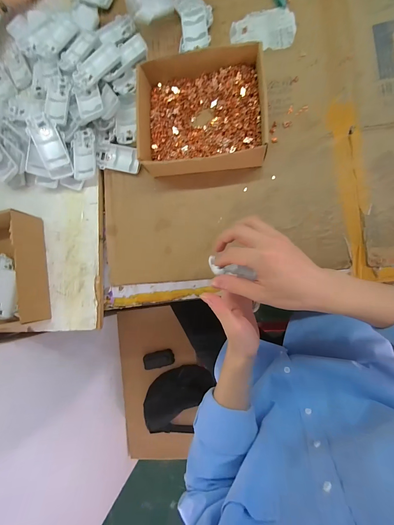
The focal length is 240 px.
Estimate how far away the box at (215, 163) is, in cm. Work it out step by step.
Opposite edges: (203, 49), (202, 173)
Real size ≈ 21.8 cm
Size in the image = √((203 - 202)² + (173 - 49)²) = 124 px
Distance from the camera = focal length × real size / size in the image = 240 × 21.8 / 124 = 42.2 cm
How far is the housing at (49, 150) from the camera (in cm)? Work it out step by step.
Opposite edges: (35, 115), (65, 177)
Real size ≈ 13.2 cm
Size in the image = √((65 - 35)² + (177 - 115)²) = 69 px
Distance from the camera = focal length × real size / size in the image = 240 × 13.2 / 69 = 45.9 cm
